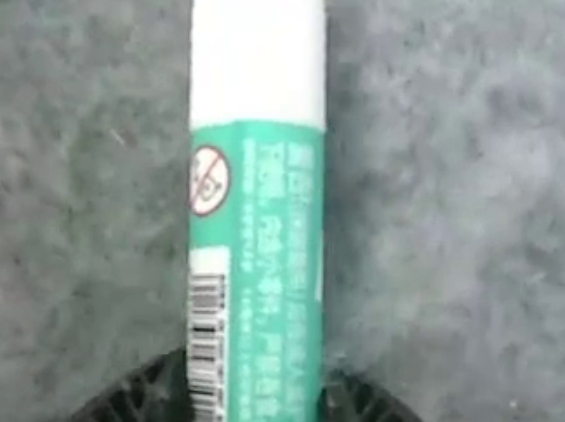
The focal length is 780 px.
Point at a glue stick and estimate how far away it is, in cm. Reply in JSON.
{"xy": [258, 18], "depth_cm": 12.4}
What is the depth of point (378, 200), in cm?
13.0
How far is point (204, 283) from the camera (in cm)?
12.4
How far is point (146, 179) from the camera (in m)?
0.133
